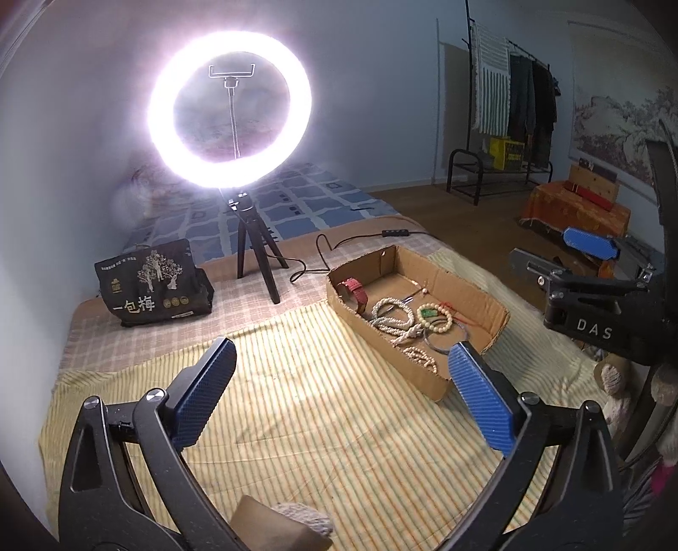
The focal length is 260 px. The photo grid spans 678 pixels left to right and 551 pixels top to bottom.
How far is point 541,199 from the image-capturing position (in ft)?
4.039

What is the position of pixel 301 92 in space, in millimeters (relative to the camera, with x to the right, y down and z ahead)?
(-61, -282, 349)

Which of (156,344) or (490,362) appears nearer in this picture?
(490,362)

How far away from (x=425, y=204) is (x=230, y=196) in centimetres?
156.9

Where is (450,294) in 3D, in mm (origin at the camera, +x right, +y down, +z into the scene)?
(187, 45, 414)

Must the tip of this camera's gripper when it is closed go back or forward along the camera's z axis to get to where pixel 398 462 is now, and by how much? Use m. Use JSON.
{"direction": "forward", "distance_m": 0.096}

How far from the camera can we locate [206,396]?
72 mm

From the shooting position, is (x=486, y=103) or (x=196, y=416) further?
(x=486, y=103)

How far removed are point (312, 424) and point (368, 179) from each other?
1867mm

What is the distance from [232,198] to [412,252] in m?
0.334

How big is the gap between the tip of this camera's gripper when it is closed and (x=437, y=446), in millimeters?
231

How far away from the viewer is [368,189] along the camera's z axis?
195.1 cm

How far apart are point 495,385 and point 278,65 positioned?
451mm

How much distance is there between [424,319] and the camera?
0.404m

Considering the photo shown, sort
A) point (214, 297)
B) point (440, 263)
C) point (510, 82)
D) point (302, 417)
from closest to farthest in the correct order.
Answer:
point (302, 417), point (214, 297), point (440, 263), point (510, 82)

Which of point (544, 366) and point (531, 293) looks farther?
point (531, 293)

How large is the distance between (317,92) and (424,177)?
3.805ft

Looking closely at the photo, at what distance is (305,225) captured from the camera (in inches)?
30.08

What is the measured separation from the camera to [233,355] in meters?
0.097

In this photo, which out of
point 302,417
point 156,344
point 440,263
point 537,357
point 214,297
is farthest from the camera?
point 440,263

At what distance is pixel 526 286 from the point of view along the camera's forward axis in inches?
37.14

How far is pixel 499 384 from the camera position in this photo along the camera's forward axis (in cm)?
7.3

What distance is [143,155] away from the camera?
0.813 m

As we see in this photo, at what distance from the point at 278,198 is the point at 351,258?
0.569m

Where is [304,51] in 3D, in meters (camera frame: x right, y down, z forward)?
(-0.228, -1.371, 1.221)

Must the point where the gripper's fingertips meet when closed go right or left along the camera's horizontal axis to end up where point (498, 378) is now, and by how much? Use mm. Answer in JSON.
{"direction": "right", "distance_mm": 58}

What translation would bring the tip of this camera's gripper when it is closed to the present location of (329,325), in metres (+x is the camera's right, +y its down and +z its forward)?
(-0.017, 0.057, 0.280)
